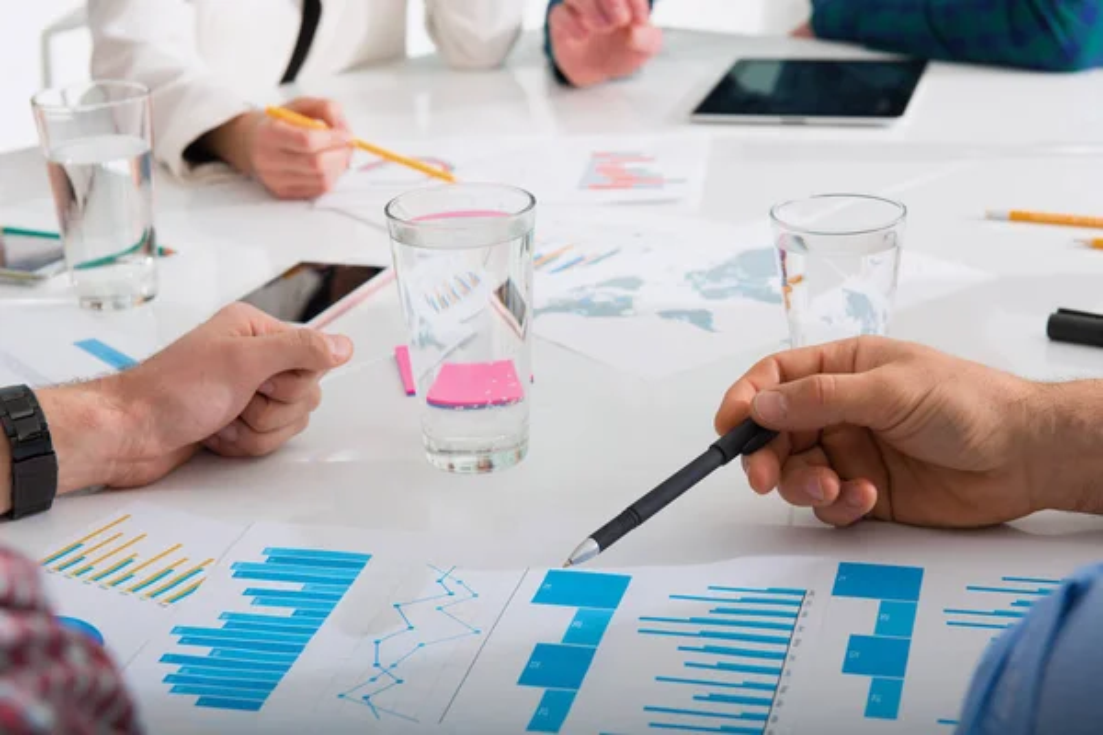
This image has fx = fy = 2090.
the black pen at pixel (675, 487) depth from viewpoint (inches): 38.5
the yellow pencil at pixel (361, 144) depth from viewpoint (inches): 57.2
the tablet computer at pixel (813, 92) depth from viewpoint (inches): 64.7
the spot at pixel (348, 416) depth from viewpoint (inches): 43.9
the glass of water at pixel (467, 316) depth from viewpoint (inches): 40.7
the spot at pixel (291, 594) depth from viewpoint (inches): 37.3
